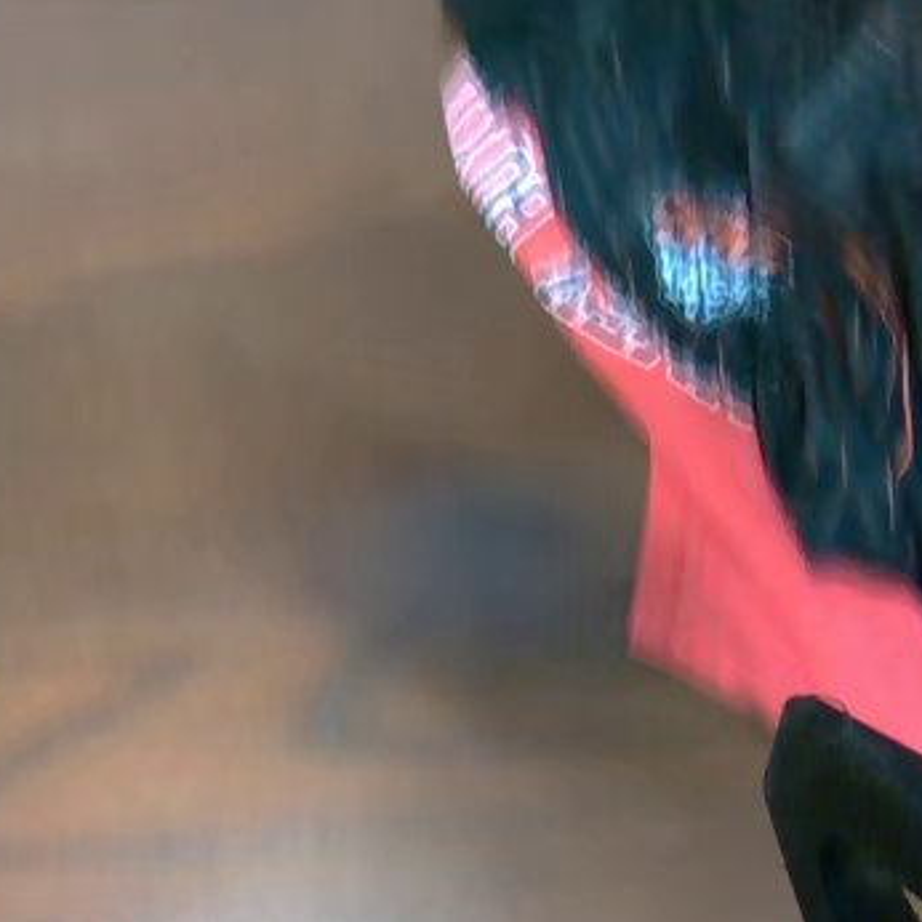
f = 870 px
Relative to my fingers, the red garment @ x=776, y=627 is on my right.
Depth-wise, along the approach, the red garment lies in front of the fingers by 16.4 centimeters.
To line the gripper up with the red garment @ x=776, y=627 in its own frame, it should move 14.4 centimeters right and 10.0 centimeters down.
